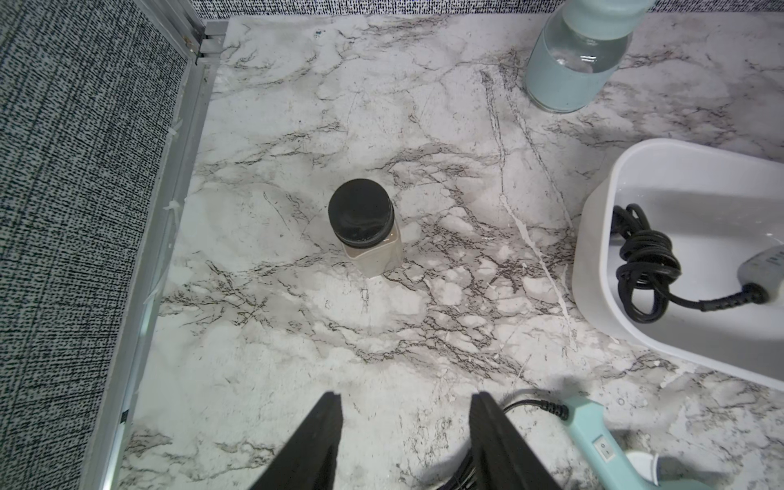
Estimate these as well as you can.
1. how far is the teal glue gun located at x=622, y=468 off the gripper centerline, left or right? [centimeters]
17.0 centimeters to the right.
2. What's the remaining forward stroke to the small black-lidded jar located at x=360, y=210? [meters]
Approximately 0.107 meters.
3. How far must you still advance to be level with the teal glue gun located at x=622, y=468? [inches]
Approximately 2.1 inches.
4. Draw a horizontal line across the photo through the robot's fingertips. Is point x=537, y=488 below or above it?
Below.
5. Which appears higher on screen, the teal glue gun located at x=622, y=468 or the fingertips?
The fingertips.
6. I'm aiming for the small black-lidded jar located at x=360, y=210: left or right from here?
Left.
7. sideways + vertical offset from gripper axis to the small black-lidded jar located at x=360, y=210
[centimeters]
2.6 centimeters to the left; 2.9 centimeters up.
